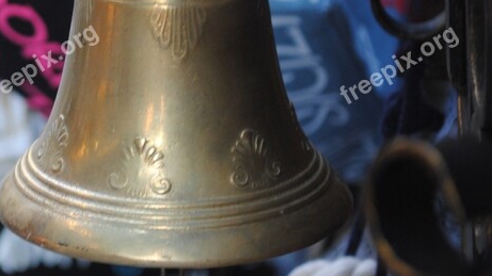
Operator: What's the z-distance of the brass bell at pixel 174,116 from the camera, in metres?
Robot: Estimated at 0.734 metres.
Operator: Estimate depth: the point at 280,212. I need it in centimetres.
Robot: About 72.0 centimetres.
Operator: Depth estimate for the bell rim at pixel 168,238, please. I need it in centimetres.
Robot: About 70.1 centimetres from the camera.
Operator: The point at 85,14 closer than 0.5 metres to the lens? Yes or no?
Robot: no
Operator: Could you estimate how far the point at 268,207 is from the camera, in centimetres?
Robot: I'd say 71.9 centimetres.
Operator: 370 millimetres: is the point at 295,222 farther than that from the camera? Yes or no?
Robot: yes
